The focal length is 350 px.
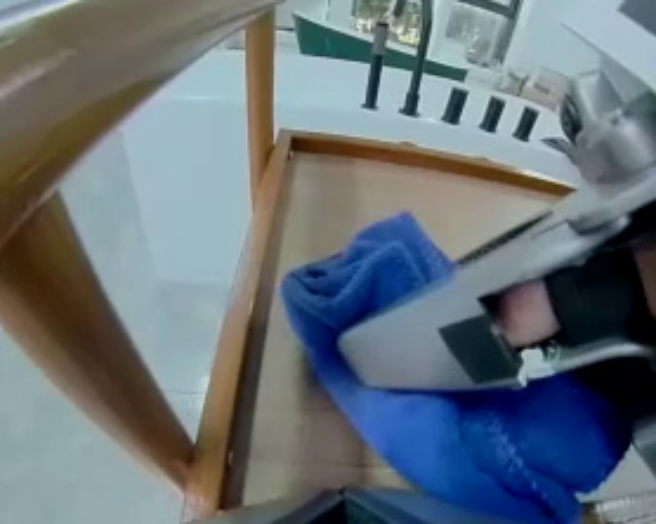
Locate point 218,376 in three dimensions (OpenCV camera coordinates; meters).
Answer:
(-0.045, 0.046, 0.137)

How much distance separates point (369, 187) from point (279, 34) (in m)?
3.816

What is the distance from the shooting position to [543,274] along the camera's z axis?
0.094 meters

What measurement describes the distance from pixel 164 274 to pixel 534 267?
1.177m

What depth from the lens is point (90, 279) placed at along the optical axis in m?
0.067

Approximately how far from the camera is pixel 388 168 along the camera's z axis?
309 millimetres

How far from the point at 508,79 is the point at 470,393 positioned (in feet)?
13.314

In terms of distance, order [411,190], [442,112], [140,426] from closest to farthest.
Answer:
1. [140,426]
2. [411,190]
3. [442,112]

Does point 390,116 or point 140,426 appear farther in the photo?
point 390,116

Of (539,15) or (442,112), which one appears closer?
(442,112)

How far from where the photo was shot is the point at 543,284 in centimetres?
9.6

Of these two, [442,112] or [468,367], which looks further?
[442,112]

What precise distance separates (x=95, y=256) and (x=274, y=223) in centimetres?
125.7

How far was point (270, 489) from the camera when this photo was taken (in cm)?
11.9

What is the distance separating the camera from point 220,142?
2.790 feet

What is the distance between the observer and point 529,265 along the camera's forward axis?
9.3cm

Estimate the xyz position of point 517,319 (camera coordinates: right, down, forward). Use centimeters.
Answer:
(5.8, 1.6, 9.9)

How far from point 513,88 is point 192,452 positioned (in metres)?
3.961

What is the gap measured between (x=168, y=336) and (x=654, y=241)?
107.4 centimetres

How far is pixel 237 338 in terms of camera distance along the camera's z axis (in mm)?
152

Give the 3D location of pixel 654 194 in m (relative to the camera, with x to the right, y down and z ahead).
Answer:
(0.080, -0.019, 0.070)

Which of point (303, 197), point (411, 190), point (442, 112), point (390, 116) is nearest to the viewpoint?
point (303, 197)

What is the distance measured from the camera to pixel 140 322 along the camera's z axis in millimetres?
998
